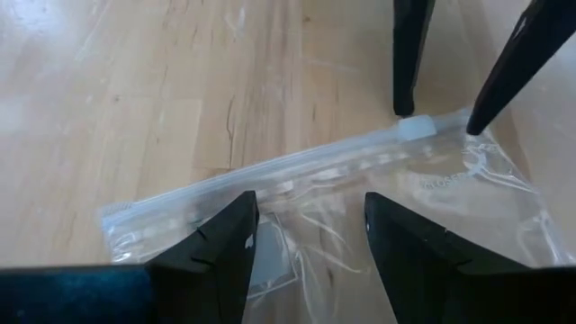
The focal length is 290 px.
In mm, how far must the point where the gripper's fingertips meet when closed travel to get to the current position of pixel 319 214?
4

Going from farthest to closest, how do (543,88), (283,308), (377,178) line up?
(543,88), (377,178), (283,308)

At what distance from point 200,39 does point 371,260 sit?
0.415 feet

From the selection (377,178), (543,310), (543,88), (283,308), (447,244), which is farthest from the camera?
(543,88)

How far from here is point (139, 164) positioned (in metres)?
0.116

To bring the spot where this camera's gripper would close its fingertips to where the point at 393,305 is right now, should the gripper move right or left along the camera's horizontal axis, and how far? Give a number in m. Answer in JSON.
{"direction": "right", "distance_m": 0.021}

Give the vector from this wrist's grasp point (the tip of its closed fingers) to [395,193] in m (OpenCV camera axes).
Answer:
(0.033, -0.006, 0.007)

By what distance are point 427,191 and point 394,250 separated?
0.044 m

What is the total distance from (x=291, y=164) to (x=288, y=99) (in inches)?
1.24

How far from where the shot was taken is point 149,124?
0.123 m

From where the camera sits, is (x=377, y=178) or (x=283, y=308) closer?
(x=283, y=308)

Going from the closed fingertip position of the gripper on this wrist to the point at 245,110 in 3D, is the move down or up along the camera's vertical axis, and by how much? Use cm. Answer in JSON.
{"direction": "up", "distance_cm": 4.1}

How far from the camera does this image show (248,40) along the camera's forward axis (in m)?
0.144

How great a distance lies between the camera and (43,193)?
0.109 meters

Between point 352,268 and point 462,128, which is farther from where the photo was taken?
point 462,128

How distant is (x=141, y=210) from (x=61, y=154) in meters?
0.042

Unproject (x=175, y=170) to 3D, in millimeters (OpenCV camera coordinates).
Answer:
(-45, 4, 115)

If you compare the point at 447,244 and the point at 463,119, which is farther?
the point at 463,119

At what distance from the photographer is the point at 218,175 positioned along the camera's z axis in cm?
11.6

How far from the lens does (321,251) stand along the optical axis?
106 mm

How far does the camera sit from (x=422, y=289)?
0.071m

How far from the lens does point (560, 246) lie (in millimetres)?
111

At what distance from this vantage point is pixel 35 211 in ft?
0.349

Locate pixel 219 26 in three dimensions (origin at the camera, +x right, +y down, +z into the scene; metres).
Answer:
(-0.034, -0.068, 0.147)

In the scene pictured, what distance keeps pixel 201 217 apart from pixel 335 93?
0.079 m

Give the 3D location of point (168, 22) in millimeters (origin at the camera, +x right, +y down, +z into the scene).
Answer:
(-60, -70, 147)
